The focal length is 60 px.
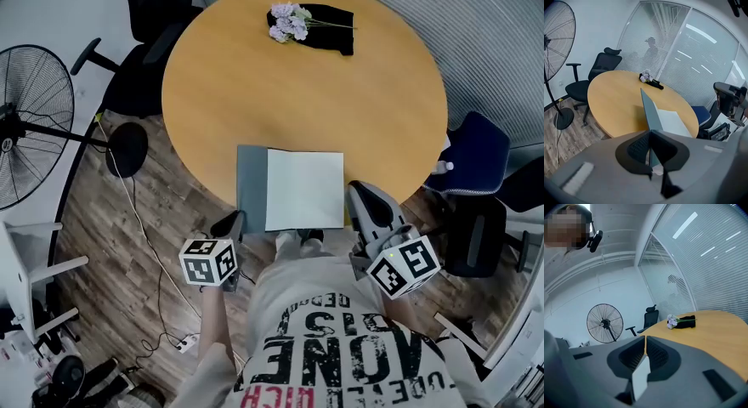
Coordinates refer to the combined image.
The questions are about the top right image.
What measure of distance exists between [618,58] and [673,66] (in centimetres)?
92.0

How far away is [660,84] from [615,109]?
29.49 inches

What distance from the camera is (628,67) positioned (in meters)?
1.093

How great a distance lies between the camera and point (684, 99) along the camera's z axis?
96.0 centimetres

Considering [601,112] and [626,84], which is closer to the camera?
[601,112]

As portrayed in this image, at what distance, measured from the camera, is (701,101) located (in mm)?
844

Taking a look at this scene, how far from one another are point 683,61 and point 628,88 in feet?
3.072

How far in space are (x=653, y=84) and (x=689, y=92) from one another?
72.5 centimetres

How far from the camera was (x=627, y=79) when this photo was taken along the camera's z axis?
512 millimetres

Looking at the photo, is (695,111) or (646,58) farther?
(646,58)

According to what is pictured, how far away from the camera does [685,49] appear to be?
614 millimetres

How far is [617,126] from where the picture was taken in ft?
0.578

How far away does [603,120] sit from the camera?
16.9cm

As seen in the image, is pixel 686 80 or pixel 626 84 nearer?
pixel 626 84

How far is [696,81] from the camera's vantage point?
2.507 ft

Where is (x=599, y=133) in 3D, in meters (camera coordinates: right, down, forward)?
(-0.658, 0.447, 0.679)

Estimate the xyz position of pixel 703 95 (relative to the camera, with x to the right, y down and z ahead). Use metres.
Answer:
(1.004, -0.104, 0.796)
